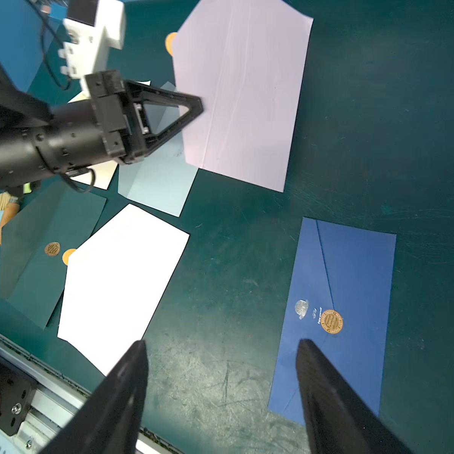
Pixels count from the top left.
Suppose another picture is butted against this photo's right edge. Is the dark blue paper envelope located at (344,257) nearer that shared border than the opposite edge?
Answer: yes
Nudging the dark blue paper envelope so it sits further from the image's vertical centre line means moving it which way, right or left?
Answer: right
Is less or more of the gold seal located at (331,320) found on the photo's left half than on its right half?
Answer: less
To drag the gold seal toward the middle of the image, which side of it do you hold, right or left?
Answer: left
